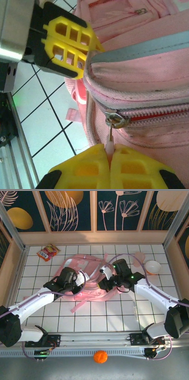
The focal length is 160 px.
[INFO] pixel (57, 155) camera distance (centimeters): 32.4
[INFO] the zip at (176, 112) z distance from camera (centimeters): 9.5
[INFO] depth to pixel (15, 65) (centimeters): 13.1
